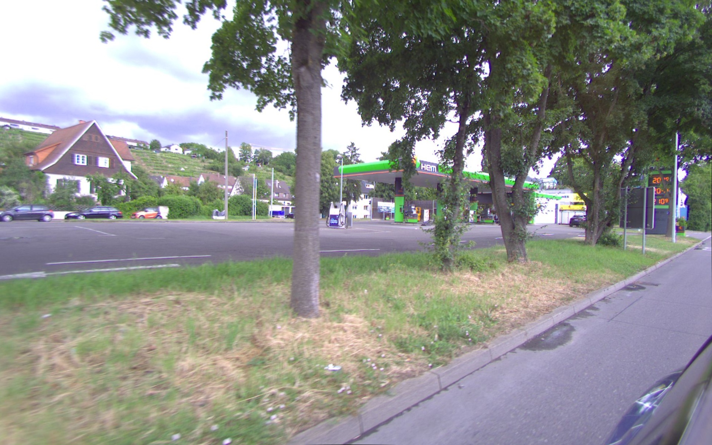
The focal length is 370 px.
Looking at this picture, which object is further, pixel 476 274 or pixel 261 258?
pixel 476 274

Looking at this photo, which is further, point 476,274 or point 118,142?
point 118,142

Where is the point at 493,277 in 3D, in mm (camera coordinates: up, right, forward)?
(-1138, 2816, 7318)

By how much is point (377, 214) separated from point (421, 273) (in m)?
51.9

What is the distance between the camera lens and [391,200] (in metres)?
60.9

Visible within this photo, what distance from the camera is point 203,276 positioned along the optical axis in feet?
16.9

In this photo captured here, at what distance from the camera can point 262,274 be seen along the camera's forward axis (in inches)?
223

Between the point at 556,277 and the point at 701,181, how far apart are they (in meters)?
92.9

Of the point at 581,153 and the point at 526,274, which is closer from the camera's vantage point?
the point at 526,274

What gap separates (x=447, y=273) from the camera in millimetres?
7295

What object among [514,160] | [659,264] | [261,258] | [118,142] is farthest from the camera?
[118,142]

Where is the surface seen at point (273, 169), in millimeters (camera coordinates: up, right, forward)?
(8703, -14506, 68473)

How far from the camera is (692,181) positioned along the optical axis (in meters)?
70.1

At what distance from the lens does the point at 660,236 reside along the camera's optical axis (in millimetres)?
25637

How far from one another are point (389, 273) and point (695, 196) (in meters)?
83.8

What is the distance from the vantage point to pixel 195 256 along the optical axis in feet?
27.9

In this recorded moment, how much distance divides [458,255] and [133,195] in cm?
4430

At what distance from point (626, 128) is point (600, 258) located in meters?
9.27

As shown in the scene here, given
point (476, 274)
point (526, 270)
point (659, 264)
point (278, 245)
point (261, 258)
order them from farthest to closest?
point (659, 264) → point (278, 245) → point (526, 270) → point (476, 274) → point (261, 258)

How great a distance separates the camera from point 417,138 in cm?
812

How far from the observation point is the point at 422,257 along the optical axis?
28.1ft

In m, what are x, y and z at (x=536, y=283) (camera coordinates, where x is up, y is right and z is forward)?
(-1.20, 3.57, 7.08)

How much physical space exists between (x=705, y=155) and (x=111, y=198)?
5339 centimetres
